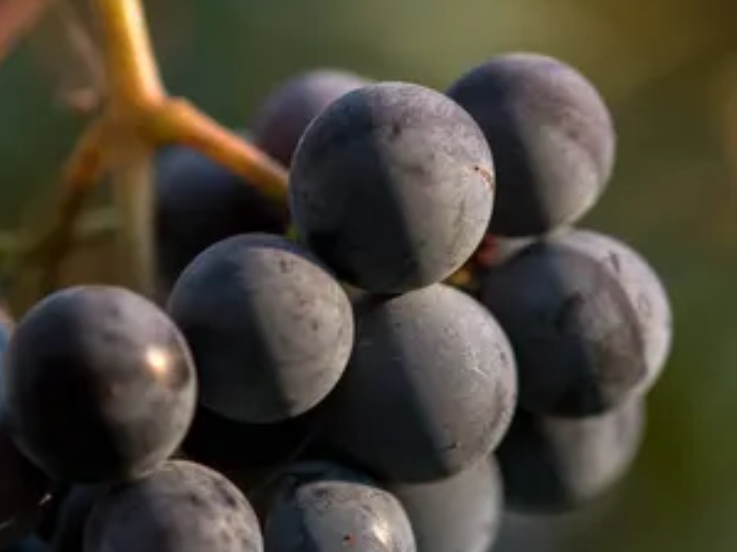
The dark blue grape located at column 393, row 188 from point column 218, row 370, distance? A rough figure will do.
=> Best guess: 19 mm.
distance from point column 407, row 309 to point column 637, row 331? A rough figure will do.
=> Roughly 24 mm.
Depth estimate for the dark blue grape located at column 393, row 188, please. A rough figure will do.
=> Somewhere near 220 mm.
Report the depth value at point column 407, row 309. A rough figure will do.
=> Roughly 228 mm.
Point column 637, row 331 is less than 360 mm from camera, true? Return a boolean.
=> True
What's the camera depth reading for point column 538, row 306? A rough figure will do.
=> Roughly 238 mm from the viewpoint.
